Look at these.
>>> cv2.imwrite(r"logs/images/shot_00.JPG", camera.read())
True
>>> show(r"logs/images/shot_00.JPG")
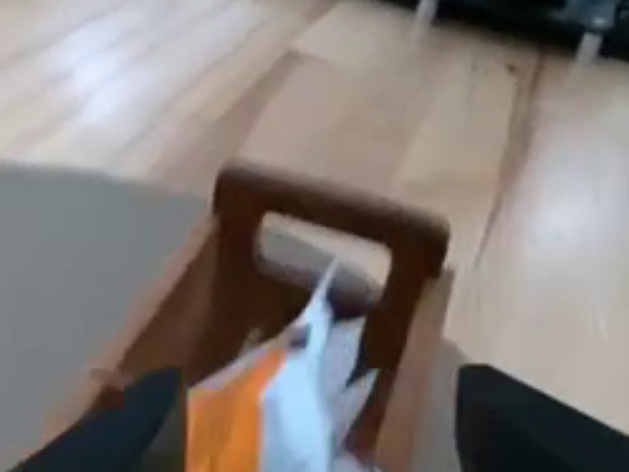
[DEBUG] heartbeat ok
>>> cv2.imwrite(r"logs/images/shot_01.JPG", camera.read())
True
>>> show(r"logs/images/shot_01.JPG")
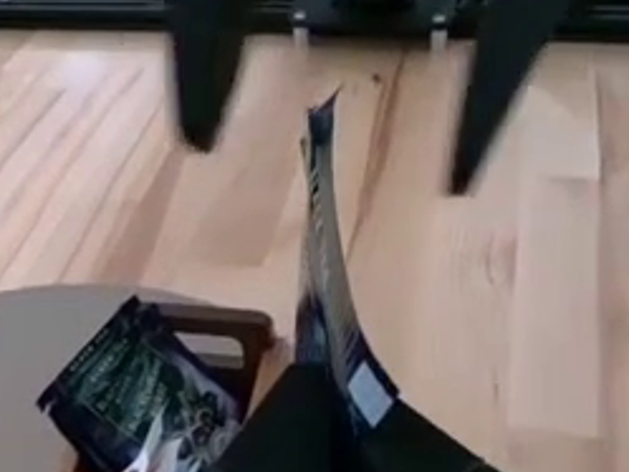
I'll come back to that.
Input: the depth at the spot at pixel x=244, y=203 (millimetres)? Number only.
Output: 511
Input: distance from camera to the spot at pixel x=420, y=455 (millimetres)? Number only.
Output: 77
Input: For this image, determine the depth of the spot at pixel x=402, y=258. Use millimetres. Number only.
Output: 466
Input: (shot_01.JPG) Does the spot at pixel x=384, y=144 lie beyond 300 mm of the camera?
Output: yes
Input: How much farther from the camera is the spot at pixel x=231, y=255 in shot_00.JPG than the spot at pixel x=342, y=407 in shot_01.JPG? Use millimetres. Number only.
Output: 161
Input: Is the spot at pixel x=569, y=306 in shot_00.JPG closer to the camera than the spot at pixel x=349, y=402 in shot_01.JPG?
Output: no
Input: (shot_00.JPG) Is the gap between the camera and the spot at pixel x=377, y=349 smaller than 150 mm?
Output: no
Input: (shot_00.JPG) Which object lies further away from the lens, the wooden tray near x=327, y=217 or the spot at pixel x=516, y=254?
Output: spot at pixel x=516, y=254
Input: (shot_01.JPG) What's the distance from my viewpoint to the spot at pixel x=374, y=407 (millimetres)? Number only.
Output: 89
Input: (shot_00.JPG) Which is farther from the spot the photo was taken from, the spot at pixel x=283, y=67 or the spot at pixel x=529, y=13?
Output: spot at pixel x=529, y=13
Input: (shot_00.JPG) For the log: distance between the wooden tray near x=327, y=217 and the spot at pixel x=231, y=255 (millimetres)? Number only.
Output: 34
